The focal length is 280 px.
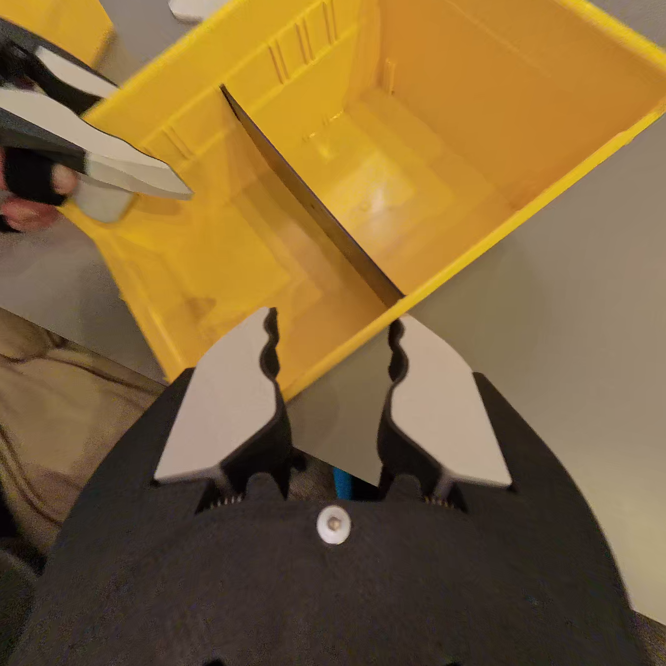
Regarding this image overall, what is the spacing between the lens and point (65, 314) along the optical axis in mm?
270

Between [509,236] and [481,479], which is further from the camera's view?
[509,236]

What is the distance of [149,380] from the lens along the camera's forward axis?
295 millimetres

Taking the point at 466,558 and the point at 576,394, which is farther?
the point at 576,394

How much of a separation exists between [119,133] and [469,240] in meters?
0.256

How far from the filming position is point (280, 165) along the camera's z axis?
199mm

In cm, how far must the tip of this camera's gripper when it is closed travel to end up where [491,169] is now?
18.5

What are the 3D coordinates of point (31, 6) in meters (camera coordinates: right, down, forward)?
(-0.306, -0.330, 0.283)

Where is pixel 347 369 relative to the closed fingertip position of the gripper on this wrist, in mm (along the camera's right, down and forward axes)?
(11, 40, 82)

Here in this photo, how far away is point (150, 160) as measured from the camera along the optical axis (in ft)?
0.570

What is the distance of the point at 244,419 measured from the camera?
72mm

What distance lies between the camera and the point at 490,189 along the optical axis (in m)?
0.225

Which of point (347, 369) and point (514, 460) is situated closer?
point (514, 460)

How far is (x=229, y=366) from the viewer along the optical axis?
3.53 inches

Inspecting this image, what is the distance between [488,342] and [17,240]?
18.83 inches

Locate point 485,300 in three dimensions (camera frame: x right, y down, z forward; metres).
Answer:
(0.121, -0.026, 0.222)

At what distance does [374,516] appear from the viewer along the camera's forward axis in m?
0.051

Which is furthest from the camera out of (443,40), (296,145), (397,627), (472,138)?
(296,145)

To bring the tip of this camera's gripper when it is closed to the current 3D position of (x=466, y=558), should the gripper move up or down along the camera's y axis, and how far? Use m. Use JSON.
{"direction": "down", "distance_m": 0.047}

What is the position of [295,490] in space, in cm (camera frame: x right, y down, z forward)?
(-3.9, 16.3, 28.9)

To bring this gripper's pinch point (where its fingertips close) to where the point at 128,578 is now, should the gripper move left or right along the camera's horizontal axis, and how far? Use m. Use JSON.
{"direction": "left", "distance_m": 0.032}

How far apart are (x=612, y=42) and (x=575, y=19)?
0.021m

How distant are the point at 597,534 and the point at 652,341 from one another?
0.777 ft

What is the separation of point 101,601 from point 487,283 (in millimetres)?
256

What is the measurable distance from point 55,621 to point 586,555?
0.283 feet

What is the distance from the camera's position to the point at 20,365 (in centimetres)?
30.8

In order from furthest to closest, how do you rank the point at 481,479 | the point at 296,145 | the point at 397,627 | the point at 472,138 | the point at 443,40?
the point at 296,145, the point at 472,138, the point at 443,40, the point at 481,479, the point at 397,627
